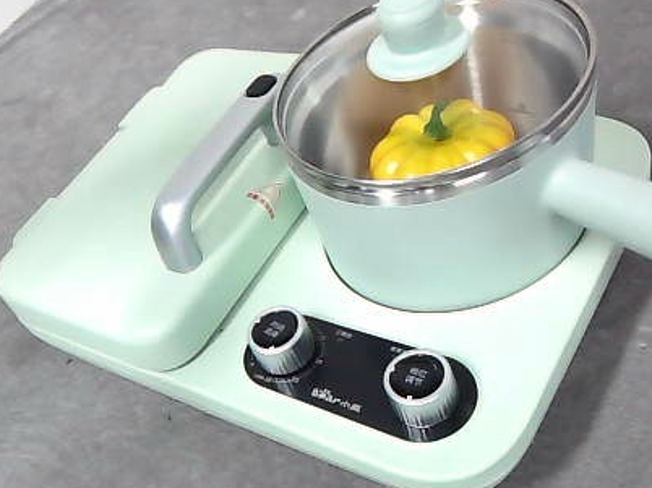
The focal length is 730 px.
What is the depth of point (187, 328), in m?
0.411
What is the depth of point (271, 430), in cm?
38.9
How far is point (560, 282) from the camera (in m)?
0.376
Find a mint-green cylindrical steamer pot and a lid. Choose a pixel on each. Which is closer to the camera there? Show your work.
Mint-green cylindrical steamer pot: pixel (459, 237), depth ≈ 34.0 cm
Lid: pixel (521, 55), depth ≈ 37.7 cm
Depths: 34.0 < 37.7
Closer to the camera: mint-green cylindrical steamer pot
